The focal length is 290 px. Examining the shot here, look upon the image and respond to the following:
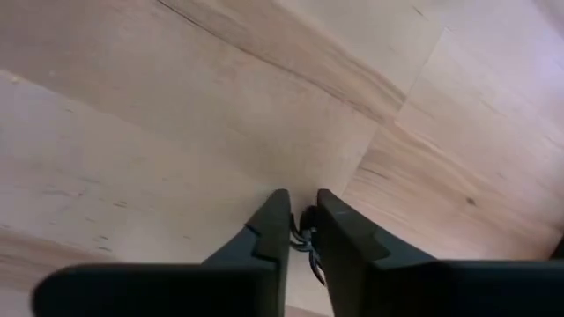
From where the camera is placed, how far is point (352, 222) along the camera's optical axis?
78 millimetres

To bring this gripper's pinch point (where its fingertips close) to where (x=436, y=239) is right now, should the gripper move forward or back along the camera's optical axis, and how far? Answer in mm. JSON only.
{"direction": "forward", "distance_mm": 26}

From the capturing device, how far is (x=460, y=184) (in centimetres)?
13.2

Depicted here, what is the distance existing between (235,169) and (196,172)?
1.3 cm

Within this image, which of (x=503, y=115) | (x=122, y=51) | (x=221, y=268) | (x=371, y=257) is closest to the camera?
(x=221, y=268)

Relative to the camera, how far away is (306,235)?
111mm

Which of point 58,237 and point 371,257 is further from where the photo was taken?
point 58,237

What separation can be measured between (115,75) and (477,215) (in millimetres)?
164

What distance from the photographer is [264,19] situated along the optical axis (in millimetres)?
91

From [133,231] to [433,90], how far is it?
124 millimetres

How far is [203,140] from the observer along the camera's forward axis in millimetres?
94

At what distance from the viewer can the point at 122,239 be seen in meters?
0.094

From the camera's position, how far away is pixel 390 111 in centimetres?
11.2

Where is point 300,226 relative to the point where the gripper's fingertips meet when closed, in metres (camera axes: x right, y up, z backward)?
(-0.002, -0.008, -0.001)

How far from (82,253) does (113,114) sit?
0.046 metres

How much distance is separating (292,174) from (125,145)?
5.6 cm

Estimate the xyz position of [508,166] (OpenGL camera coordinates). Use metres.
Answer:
(0.112, -0.004, -0.139)

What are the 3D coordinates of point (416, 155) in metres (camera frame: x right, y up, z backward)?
(0.058, 0.001, -0.121)

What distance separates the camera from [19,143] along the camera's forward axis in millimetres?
79

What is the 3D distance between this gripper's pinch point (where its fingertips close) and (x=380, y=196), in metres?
0.034

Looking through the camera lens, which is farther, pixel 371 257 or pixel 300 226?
pixel 300 226

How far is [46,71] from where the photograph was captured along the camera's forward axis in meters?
0.077

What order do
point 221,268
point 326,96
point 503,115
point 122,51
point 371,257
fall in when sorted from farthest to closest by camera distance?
point 503,115, point 326,96, point 122,51, point 371,257, point 221,268

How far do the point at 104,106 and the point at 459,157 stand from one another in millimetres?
140

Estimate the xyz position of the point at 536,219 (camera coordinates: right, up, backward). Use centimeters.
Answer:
(13.9, -3.3, -15.4)

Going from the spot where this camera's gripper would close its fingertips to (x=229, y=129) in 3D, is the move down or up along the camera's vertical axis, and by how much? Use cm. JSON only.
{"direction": "up", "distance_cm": 2.8}
